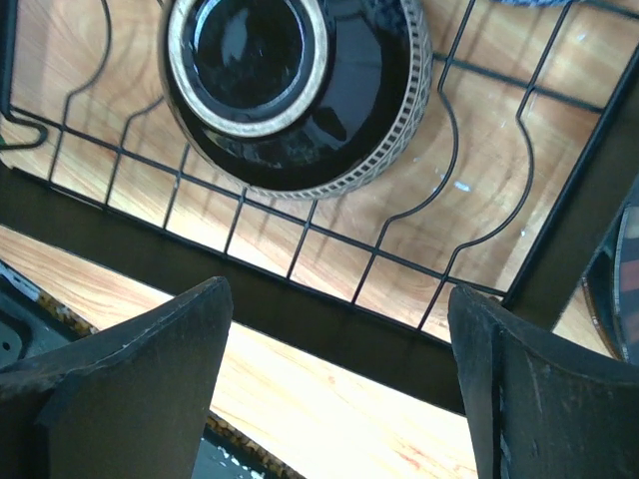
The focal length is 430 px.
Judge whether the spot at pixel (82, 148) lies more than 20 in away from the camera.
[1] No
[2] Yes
[1] No
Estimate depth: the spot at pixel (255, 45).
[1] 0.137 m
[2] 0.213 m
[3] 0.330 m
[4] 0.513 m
[1] 0.137 m
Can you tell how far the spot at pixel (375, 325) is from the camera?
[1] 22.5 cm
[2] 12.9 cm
[1] 22.5 cm
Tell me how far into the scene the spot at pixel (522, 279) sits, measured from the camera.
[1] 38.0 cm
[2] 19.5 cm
[2] 19.5 cm
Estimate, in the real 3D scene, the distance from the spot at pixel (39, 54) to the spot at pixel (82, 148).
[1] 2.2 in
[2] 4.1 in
[1] 2.2 in
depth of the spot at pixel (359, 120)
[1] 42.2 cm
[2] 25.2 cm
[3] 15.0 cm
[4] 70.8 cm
[3] 15.0 cm
